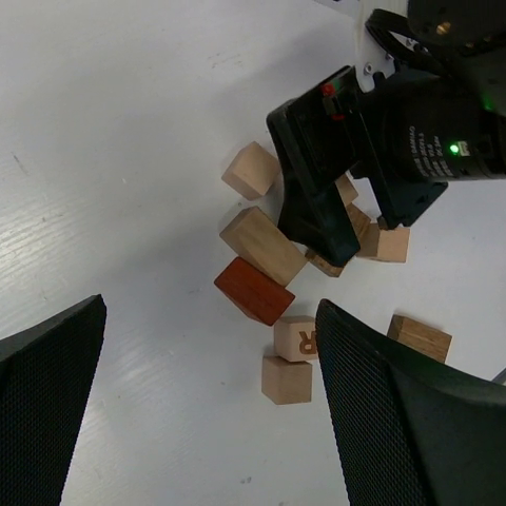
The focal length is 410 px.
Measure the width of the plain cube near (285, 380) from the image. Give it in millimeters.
Roughly 39 millimeters.
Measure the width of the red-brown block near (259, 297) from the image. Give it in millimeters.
Roughly 31 millimeters.
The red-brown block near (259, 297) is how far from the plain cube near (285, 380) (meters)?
Roughly 0.066 meters.
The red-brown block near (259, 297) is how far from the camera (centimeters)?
Roughly 30.4 centimeters.
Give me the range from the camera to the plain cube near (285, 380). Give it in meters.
Roughly 0.311 meters.
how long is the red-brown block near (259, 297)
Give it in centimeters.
Roughly 5.7 centimeters.
